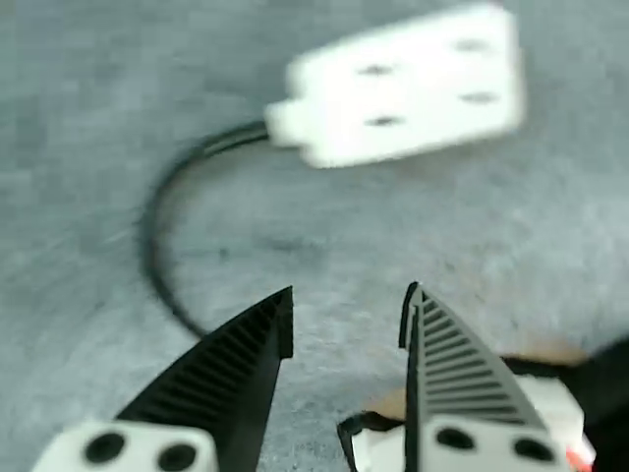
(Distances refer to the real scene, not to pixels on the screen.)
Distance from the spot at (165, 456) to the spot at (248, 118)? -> 84 mm.
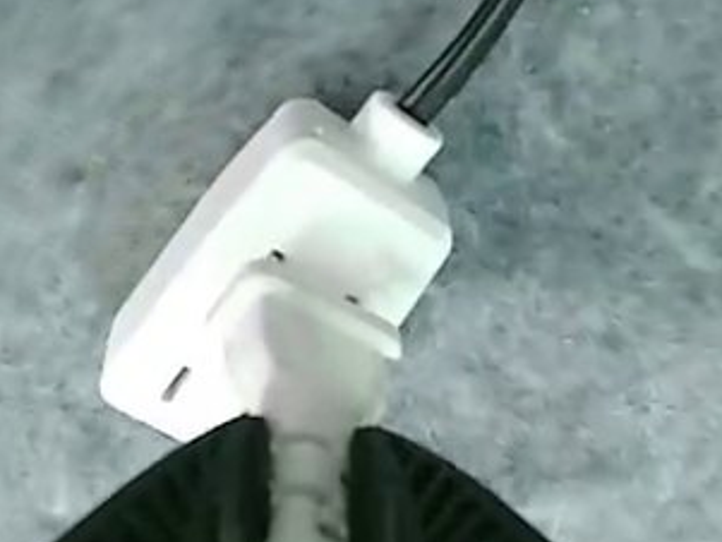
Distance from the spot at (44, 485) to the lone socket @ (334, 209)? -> 86 mm.
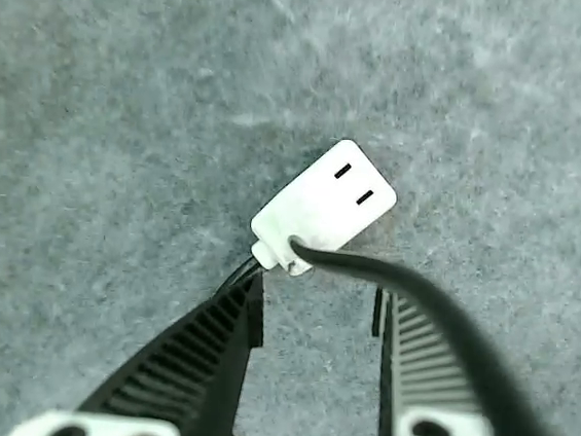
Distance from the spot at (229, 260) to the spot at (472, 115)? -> 102 mm.
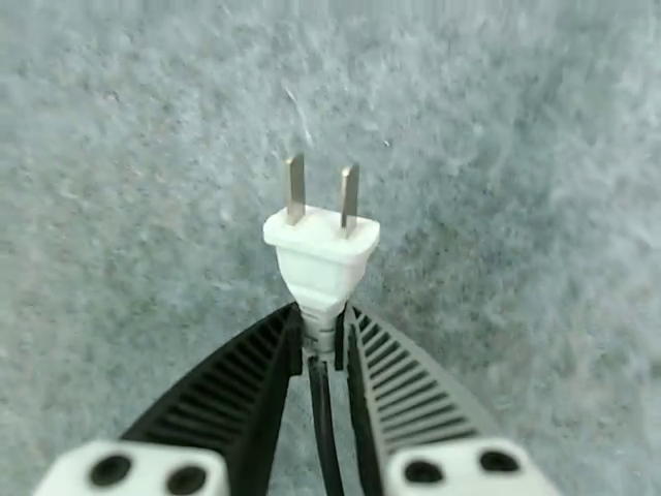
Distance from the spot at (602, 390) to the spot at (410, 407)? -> 86 mm.
